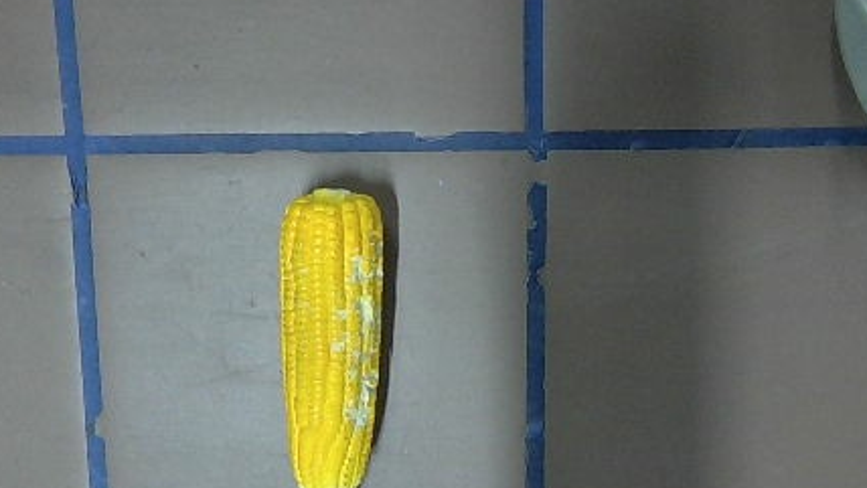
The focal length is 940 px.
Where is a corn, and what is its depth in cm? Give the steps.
Position in the image: (333, 235)
Edge pixels: (282, 363), (377, 363)
Apparent size = 377 - 282 = 95 px
Physical size ~ 4.7 cm
Distance from the camera = focal length * physical size / apparent size = 940 * 4.7 / 95 = 46.5 cm
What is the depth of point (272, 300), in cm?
50.0
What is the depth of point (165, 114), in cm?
48.4
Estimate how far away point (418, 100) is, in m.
0.481
